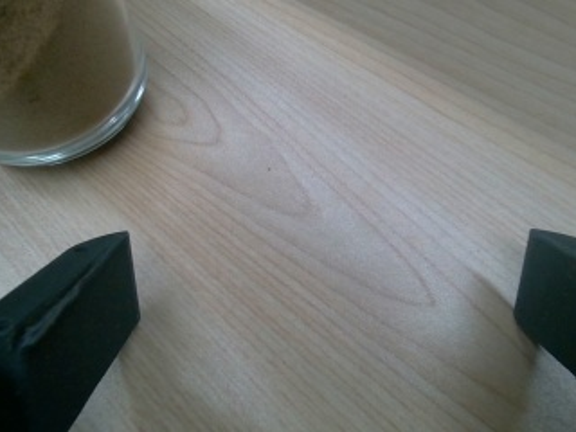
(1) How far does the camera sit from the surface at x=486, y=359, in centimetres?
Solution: 11.3
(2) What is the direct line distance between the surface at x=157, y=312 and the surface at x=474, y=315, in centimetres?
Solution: 9.6
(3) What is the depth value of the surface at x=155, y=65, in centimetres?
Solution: 16.8
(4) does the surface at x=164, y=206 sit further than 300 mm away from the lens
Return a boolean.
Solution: False
